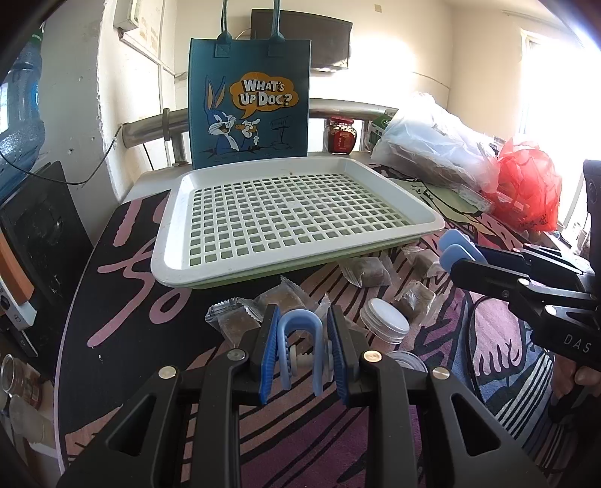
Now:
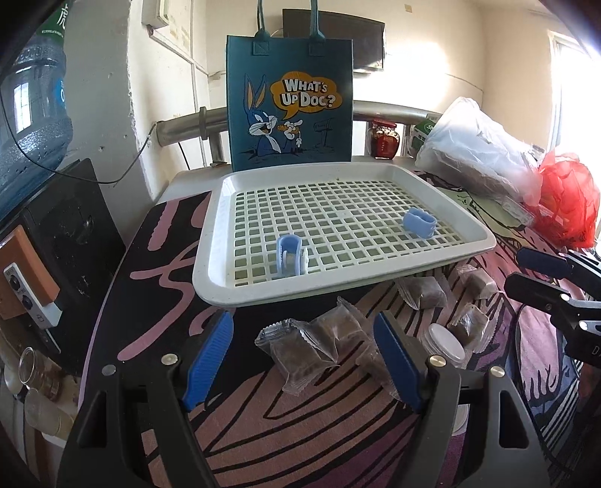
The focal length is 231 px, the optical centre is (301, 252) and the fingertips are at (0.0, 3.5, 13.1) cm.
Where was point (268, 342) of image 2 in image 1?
[216, 318]
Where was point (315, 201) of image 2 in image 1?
[267, 194]
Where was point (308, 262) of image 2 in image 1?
[256, 248]
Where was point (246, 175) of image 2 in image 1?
[203, 172]
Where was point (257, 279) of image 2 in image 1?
[209, 263]
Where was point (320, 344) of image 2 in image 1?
[264, 318]
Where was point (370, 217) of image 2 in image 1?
[319, 207]
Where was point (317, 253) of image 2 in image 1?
[265, 240]
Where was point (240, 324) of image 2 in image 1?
[194, 306]
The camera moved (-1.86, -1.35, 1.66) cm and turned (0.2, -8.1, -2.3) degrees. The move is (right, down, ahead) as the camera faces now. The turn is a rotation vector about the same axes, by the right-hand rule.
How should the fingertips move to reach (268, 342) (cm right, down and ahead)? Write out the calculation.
Same point in image 1: (216, 318)
Lens distortion: small
Corrected for the turn = (216, 318) rotated by (-0.2, 8.1, 2.3) degrees = (249, 313)
Shift in y = 313 − 342 = -29 px
Pixels from centre = 313 − 252 = 61 px
Depth = (focal length × move down − pixels from centre × move ahead) ÷ shift = (231 × (-1.35) − 61 × 1.66) ÷ (-29) = (-311.85 − 101.26) ÷ (-29) = -413.11 ÷ (-29) = 14.2 cm
Right of the camera ≈ -2.2 cm
Down from the camera ≈ 5.9 cm
Offset = (right, down, depth) − fingertips = (-2.2, 5.9, 14.2) − (0.0, 3.5, 13.1) = (-2.2, 2.4, 1.1) cm
Would closing now pinch that exact spot? no
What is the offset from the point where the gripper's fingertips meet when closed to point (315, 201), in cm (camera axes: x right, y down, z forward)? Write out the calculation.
Same point in image 1: (267, 194)
Lens distortion: too large to triangulate
Depth ≈ 30.6 cm
Right of the camera = (x − centre x) × depth ÷ focal length = (315 − 301) × 30.6 ÷ 231 = 1.9 cm
Down from the camera = (y − centre y) × depth ÷ focal length = (201 − 252) × 30.6 ÷ 231 = -6.8 cm
Offset = (right, down, depth) − fingertips = (1.9, -6.8, 30.6) − (0.0, 3.5, 13.1) = (1.9, -10.3, 17.5) cm
Would closing now pinch that exact spot? no
